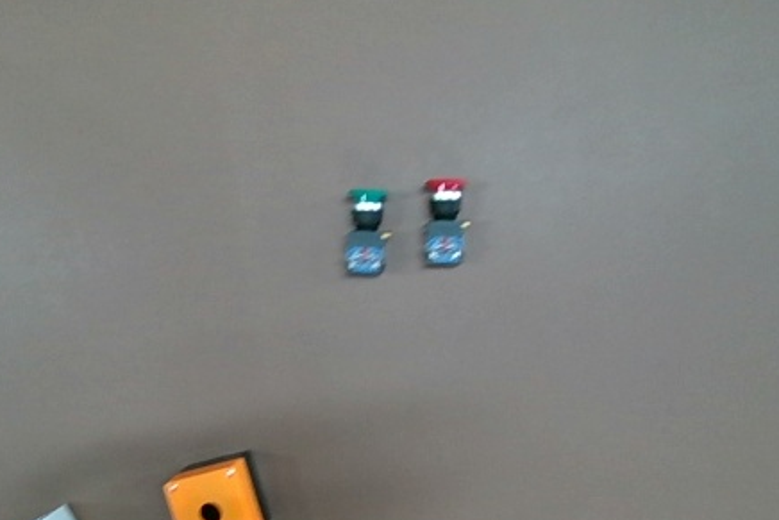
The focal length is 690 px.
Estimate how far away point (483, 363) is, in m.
0.678
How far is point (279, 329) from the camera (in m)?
0.692
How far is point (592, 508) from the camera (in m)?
0.687
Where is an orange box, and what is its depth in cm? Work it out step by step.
Pixel: (213, 499)
Endpoints: (173, 519), (257, 495)
Apparent size = sqrt((257 - 173)^2 + (519 - 495)^2) = 87 px
Physical size ≈ 8.3 cm
Distance from the camera = focal length * physical size / apparent size = 690 * 8.3 / 87 = 65.8 cm
